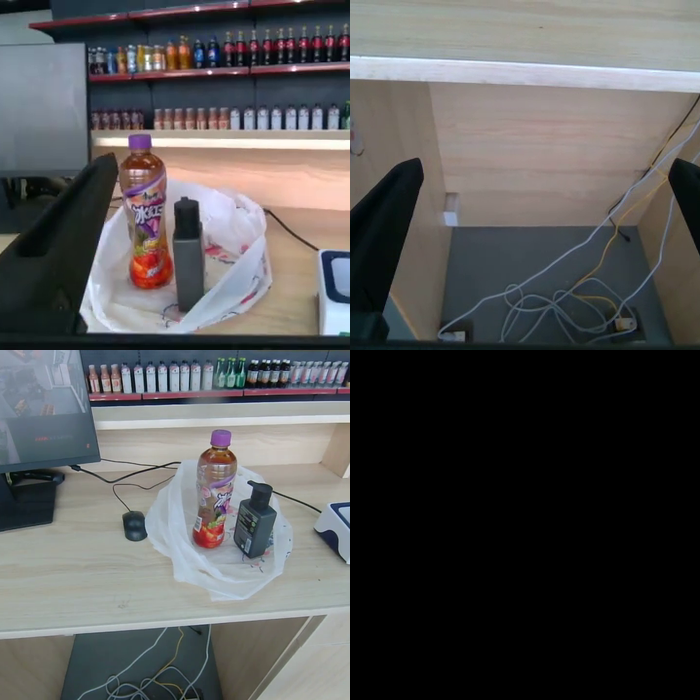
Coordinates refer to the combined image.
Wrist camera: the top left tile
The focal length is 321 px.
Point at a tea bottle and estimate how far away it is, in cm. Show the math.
Location: (145, 229)
Endpoints: (140, 134), (151, 289)
Apparent span = sqrt((151 - 140)^2 + (289 - 134)^2) = 155 px
True span ≈ 21.2 cm
Depth = focal length * true span / apparent span = 321 * 21.2 / 155 = 43.9 cm
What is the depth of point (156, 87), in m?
2.182
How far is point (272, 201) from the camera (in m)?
0.737
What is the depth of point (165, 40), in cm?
189.6
